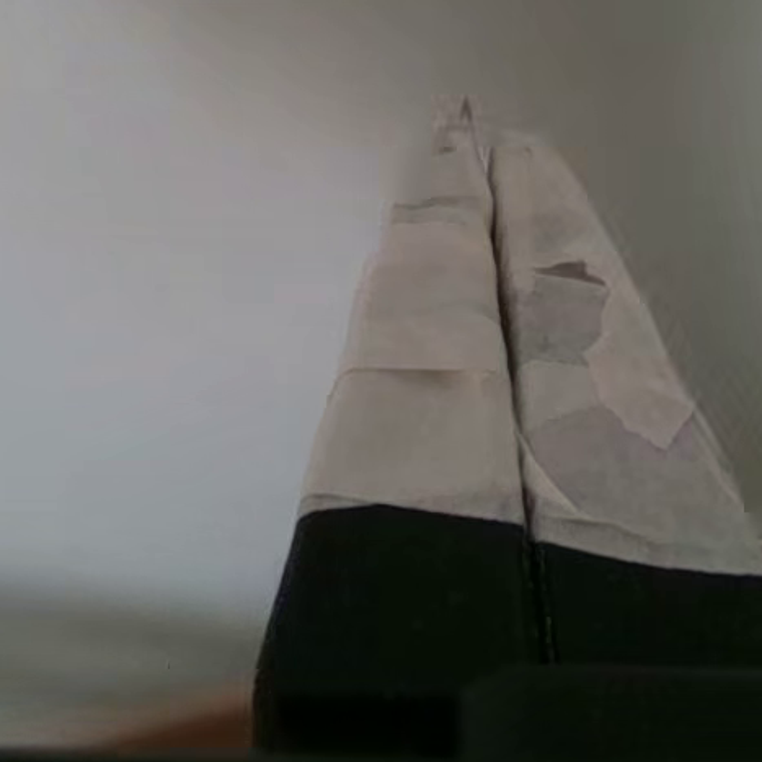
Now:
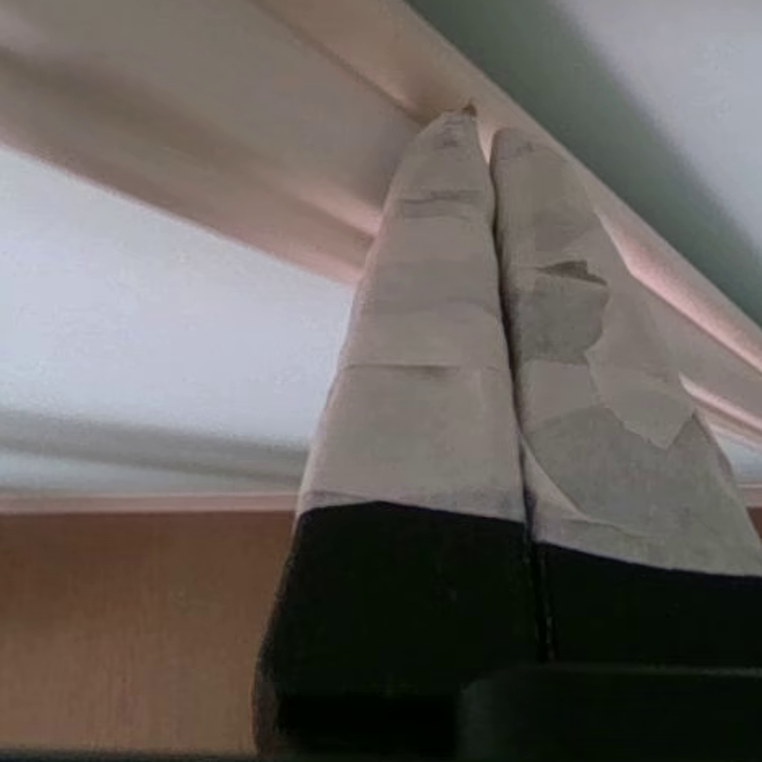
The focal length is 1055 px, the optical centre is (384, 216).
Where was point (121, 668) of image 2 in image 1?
out of view
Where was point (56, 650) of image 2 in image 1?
out of view
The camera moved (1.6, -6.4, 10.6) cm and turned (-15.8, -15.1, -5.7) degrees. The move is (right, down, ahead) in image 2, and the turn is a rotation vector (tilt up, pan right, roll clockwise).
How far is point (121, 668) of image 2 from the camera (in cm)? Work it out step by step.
Same point in image 1: out of view, so can't triangulate
Estimated depth ≈ 98.6 cm
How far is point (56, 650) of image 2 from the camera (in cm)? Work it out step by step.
Same point in image 1: out of view, so can't triangulate
Estimated depth ≈ 102.8 cm
